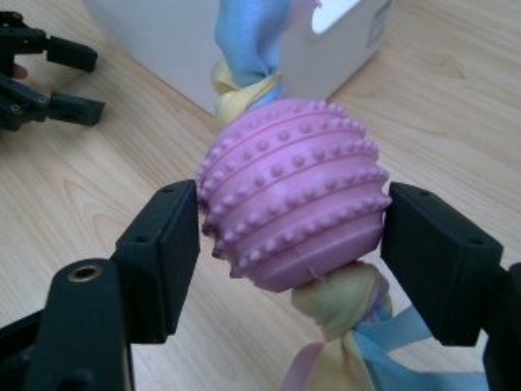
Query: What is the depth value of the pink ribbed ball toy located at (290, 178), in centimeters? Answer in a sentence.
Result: Seen from the camera, the pink ribbed ball toy located at (290, 178) lies at a depth of 8.6 cm.
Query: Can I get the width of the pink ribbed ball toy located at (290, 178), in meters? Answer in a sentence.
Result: To grasp the pink ribbed ball toy located at (290, 178), the gripper must open about 0.053 m.
